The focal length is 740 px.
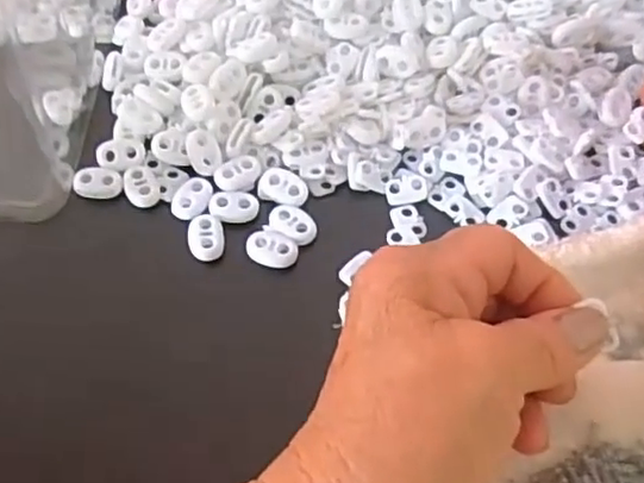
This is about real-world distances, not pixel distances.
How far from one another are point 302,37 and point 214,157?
3.09 inches

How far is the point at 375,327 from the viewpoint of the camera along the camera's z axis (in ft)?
0.698

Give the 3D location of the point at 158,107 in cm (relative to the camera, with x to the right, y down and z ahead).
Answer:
(-7.9, -6.5, 35.5)

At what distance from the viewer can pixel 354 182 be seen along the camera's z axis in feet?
1.119

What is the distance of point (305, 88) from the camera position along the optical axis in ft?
1.212

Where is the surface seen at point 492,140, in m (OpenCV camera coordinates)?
(0.081, -0.048, 0.354)

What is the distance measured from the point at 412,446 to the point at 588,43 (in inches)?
10.59

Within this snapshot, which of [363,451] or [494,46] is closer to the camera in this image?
[363,451]

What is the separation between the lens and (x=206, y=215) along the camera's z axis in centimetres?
33.0

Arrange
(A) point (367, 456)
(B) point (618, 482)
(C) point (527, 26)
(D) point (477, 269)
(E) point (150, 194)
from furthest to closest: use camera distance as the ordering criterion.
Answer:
1. (C) point (527, 26)
2. (E) point (150, 194)
3. (B) point (618, 482)
4. (D) point (477, 269)
5. (A) point (367, 456)

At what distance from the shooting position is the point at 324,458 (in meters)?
0.202

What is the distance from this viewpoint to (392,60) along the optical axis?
1.201 ft

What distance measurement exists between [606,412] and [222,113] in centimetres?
20.8

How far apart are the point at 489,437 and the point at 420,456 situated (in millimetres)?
19

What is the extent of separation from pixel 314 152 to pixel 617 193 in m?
0.140

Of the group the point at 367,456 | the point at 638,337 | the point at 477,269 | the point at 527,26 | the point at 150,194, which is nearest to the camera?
the point at 367,456

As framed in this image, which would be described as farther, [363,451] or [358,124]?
[358,124]

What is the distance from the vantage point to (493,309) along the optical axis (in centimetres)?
26.3

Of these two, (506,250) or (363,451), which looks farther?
(506,250)

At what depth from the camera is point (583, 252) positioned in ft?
1.008

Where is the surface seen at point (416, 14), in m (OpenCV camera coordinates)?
(0.048, -0.115, 0.377)

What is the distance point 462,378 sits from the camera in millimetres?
196

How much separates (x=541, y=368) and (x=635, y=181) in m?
0.164
